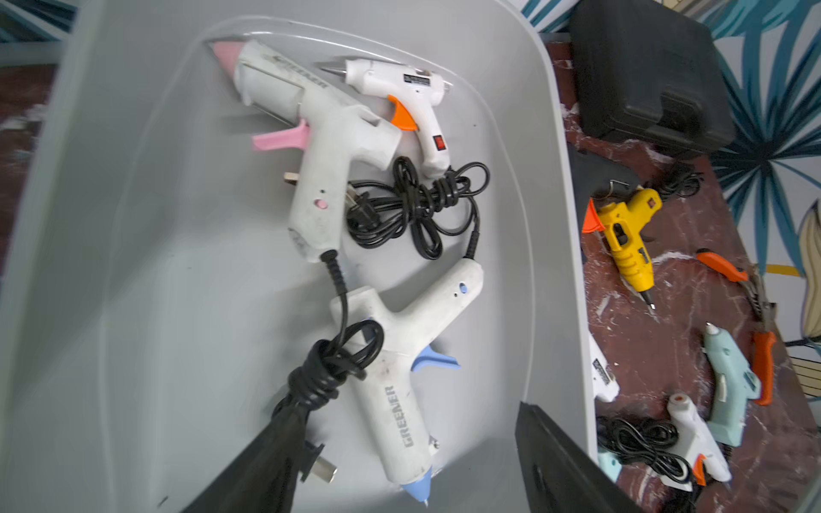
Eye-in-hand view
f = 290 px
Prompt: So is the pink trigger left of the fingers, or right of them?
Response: left

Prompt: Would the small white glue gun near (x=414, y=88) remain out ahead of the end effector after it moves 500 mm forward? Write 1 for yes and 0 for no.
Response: 0

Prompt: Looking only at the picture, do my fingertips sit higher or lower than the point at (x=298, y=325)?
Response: lower

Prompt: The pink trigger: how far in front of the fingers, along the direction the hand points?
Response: 178 mm

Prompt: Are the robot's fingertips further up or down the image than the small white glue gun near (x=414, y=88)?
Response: down

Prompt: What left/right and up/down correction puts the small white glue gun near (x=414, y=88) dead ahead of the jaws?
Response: 5 mm right, 98 mm up

